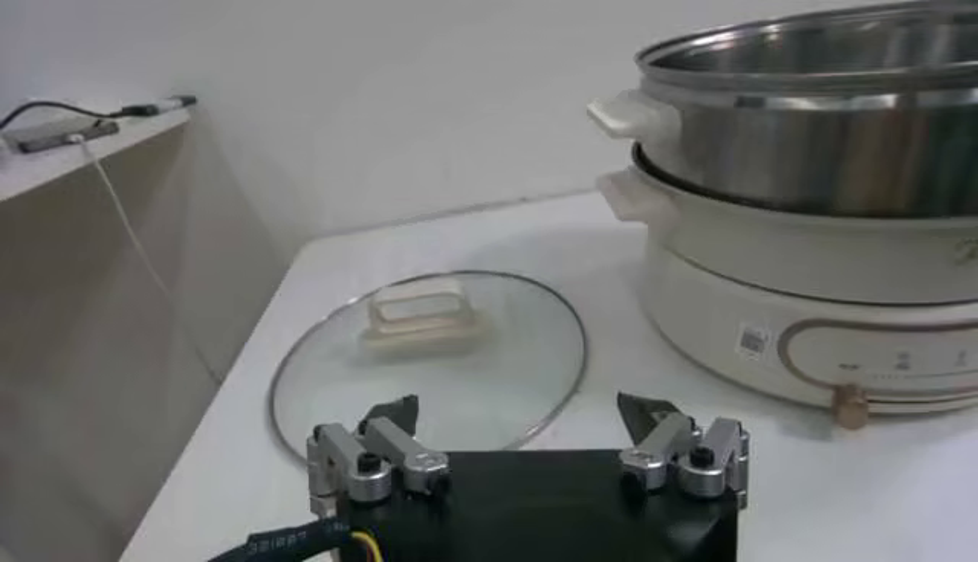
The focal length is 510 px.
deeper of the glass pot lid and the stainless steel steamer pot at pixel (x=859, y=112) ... the glass pot lid
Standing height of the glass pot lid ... 0.065 meters
